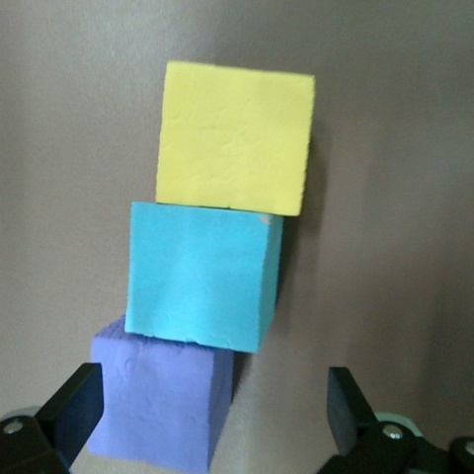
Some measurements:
how far in front of the tool tip is the light blue block at (202, 262), along the approach
~0.8 cm.
Would you say the yellow block at (235, 123) is less than 30 cm from the gripper's fingertips? Return a boolean.
True
am I lined up on the light blue block at (202, 262) to within 3.5 cm
Return a boolean.
False
How much approach distance remains between the fingertips and the purple block at (168, 389)?
~1.1 cm.
Must the jaws be moved left so they line up with the purple block at (168, 389)? Return a boolean.
True
